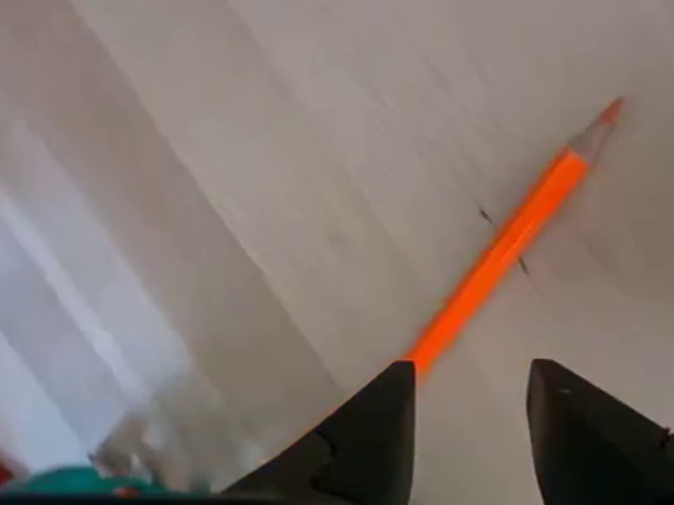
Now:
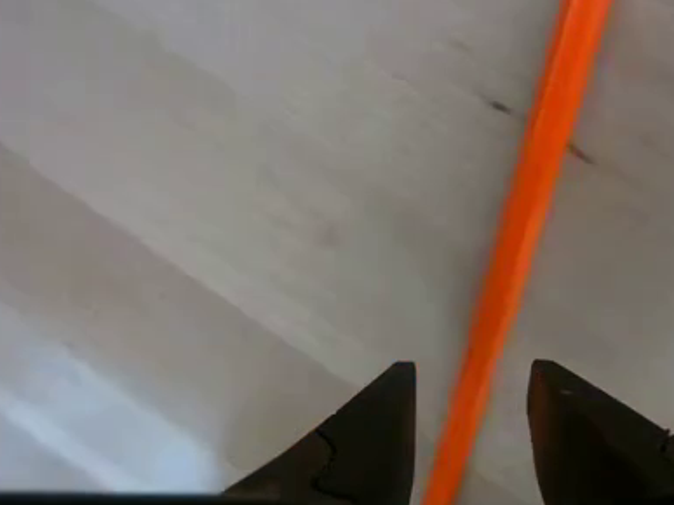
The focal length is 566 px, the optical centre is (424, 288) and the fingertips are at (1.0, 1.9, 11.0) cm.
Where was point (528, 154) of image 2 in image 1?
[493, 250]
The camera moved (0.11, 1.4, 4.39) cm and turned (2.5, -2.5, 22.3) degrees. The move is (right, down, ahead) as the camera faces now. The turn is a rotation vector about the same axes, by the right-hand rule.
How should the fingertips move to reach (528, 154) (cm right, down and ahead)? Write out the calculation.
In image 1: (493, 250)
Lens distortion: small
Without the rotation = (493, 250) rotated by (-2.5, 2.5, -22.3) degrees = (502, 246)
Disparity in y = 246 - 154 = 92 px
Pixels from centre = 246 - 288 = -42 px
Depth = (focal length * move down - pixels from centre * move ahead) / disparity = (566 * 1.4 - (-42) * 4.39) / 92 = (792.4 - (-184.38)) / 92 = 976.78 / 92 = 10.6 cm
Right of the camera = (x - centre x) * depth / focal length = (528 - 424) * 10.6 / 566 = 1.9 cm
Down from the camera = (y - centre y) * depth / focal length = (154 - 288) * 10.6 / 566 = -2.5 cm
Offset = (right, down, depth) - fingertips = (1.9, -2.5, 10.6) - (1.0, 1.9, 11.0) = (0.9, -4.4, -0.4) cm
Between the fingers? no
